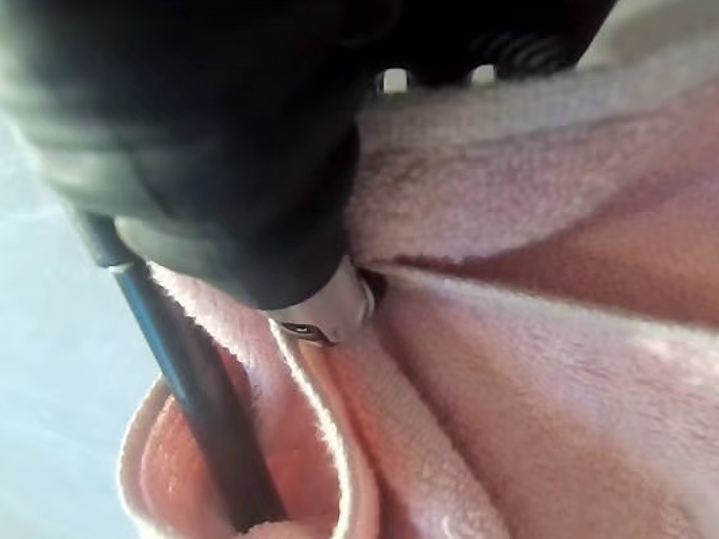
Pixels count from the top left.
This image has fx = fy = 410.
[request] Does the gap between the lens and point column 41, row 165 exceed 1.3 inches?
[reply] yes
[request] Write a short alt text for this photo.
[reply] Close-up of a dark gripper at folded pink fabric
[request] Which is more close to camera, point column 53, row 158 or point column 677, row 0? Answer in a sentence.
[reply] That's point column 53, row 158.
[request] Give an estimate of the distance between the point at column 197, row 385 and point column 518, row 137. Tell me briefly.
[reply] 4.6 inches
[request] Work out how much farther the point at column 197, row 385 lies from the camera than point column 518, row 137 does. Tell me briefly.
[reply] Estimated 0.9 inches.
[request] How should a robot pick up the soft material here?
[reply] Pinch a raised fold gently and lift slowly so that it doesn't slip or snag.
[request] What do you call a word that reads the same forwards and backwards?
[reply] A palindrome
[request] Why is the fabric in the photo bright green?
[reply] The fabric isn't green; it's pink.
